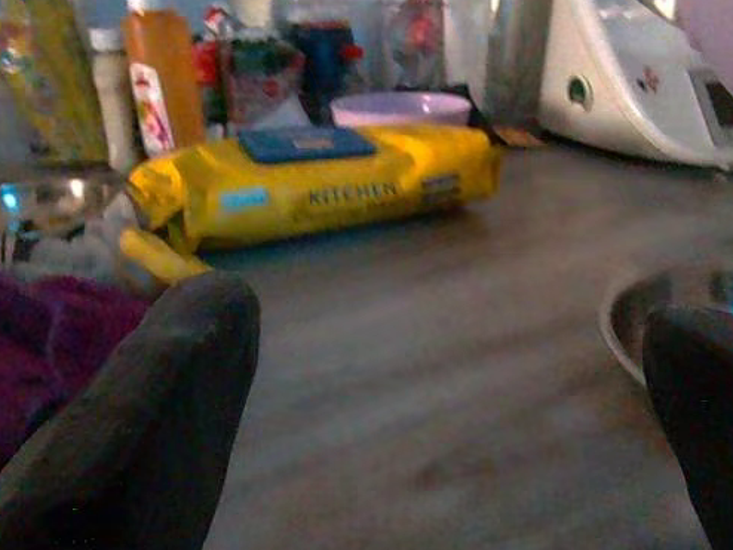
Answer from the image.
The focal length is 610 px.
1. How much farther into the scene does point x=542, y=203 lie than point x=251, y=315?
Approximately 0.385 metres.
2. Which one is closer up, point x=266, y=48 or point x=508, y=427?
Point x=508, y=427.
3. How much farther into the scene does point x=337, y=279 lie than point x=359, y=466?
Approximately 0.143 metres.
4. What depth would a depth sensor at the camera report for point x=567, y=92?
Approximately 0.627 metres.
